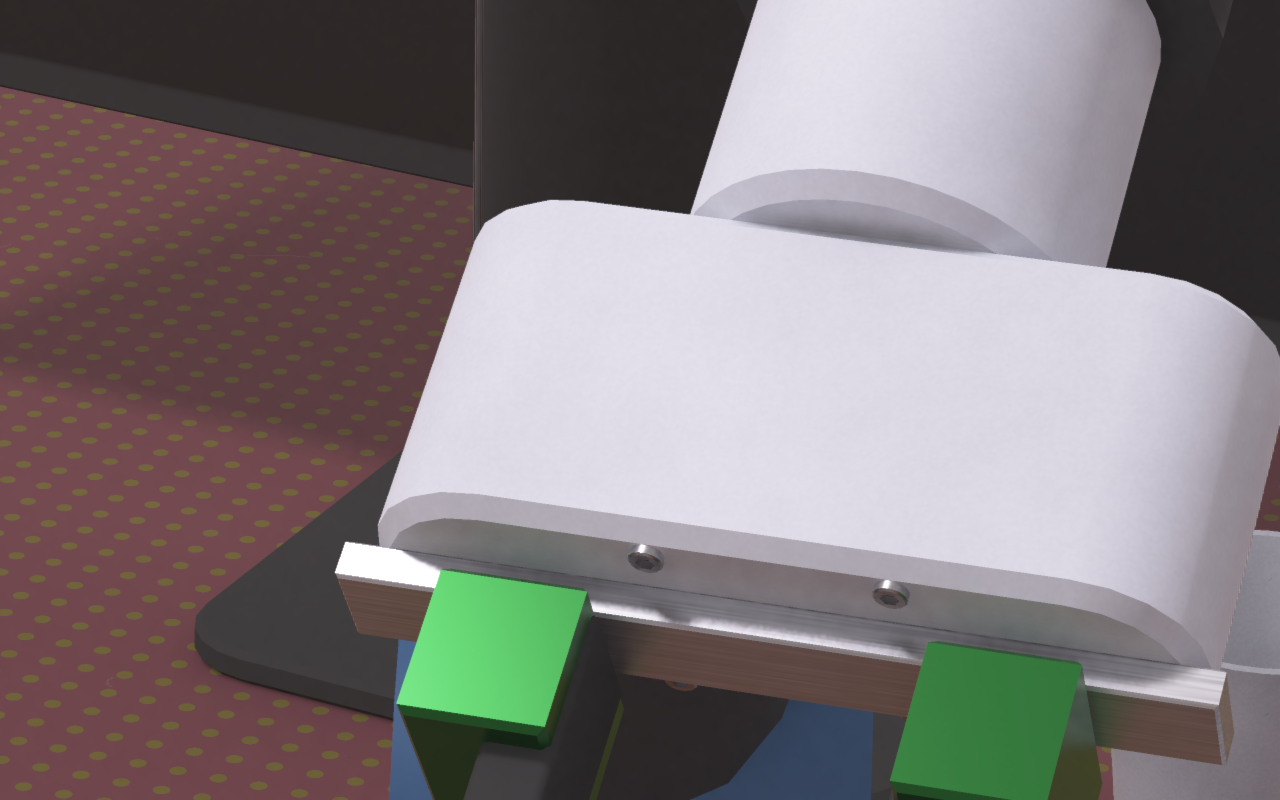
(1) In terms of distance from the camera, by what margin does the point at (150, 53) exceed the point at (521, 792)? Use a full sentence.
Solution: The point at (150, 53) is more remote from the camera than the point at (521, 792) by 83.0 centimetres.
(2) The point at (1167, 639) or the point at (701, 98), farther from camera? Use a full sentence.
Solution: Between the point at (1167, 639) and the point at (701, 98), the greater distance from the camera belongs to the point at (701, 98).
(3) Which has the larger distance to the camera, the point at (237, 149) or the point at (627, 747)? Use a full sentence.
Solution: Of the point at (237, 149) and the point at (627, 747), the one with the larger depth is the point at (237, 149).
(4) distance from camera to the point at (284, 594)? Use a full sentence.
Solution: The image puts the point at (284, 594) at a depth of 153.6 centimetres.
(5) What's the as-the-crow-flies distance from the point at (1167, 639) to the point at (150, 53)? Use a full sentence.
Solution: The direct distance between the point at (1167, 639) and the point at (150, 53) works out to 86.9 centimetres.
